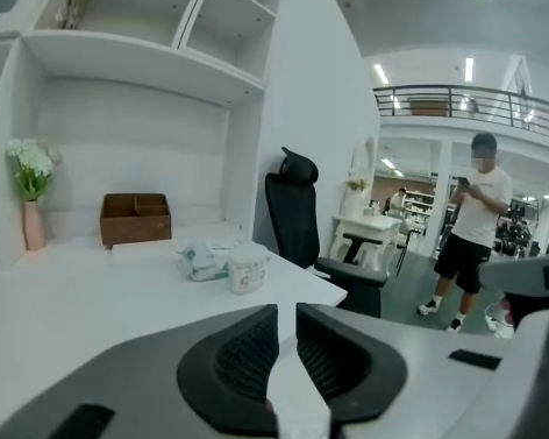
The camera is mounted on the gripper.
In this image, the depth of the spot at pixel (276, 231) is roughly 73.9 cm.
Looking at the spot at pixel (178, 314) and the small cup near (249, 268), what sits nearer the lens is the spot at pixel (178, 314).
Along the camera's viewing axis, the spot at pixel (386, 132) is 323.3 cm out.
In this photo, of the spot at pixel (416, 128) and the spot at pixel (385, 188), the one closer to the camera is the spot at pixel (416, 128).
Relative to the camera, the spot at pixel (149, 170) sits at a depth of 52.3 cm.
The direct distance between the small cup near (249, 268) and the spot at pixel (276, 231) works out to 44.1 cm.
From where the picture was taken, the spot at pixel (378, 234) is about 118.9 cm away.
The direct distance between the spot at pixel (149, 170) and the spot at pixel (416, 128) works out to 436.1 cm.
